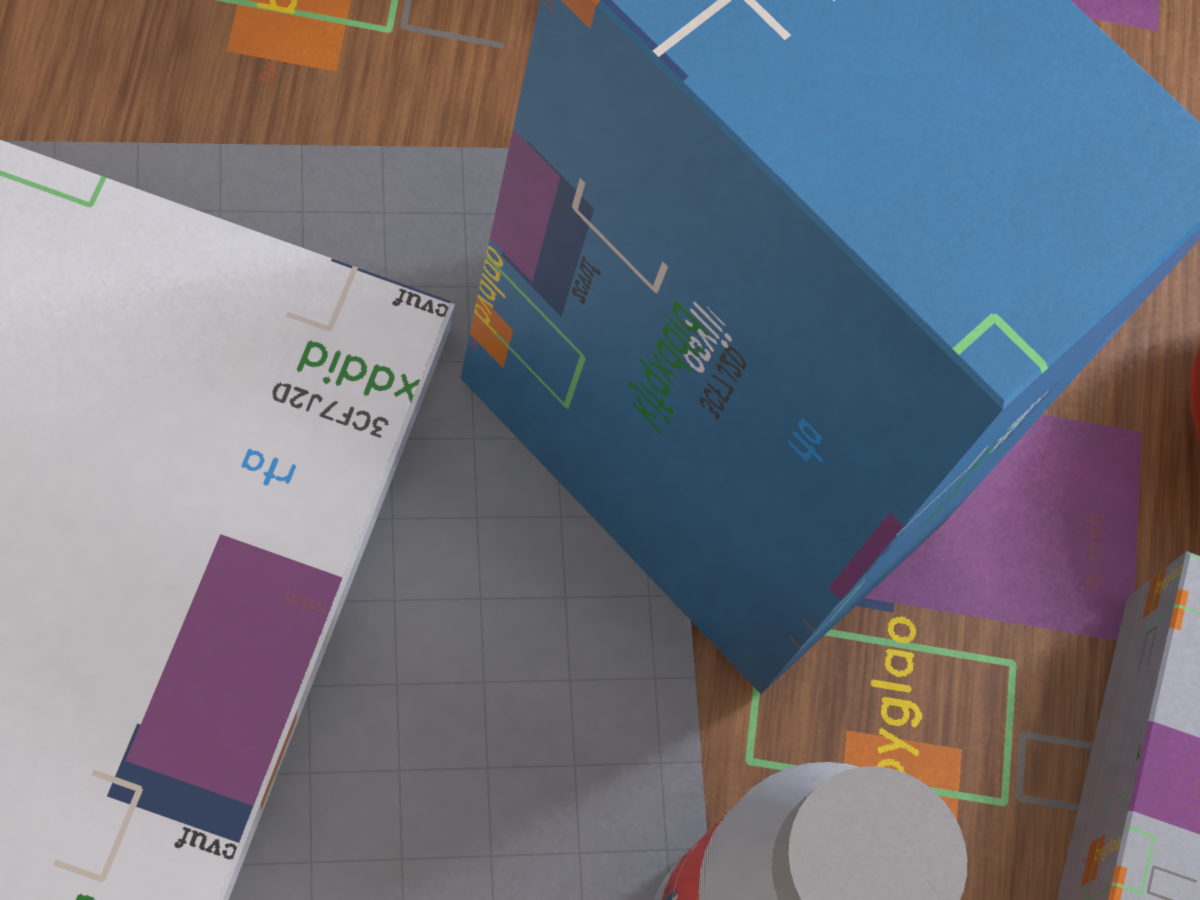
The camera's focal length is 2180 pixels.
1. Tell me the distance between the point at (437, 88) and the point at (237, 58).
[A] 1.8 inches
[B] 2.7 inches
A
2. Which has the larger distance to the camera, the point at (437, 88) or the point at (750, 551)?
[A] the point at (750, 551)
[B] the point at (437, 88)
B
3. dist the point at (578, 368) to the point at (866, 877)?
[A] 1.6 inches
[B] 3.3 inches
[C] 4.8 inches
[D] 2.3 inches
C
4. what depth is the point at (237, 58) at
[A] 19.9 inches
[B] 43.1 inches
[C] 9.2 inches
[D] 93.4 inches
A
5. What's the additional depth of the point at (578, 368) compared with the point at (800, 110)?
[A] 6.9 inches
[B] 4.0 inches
B
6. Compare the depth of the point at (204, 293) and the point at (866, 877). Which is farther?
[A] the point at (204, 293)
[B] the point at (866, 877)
A
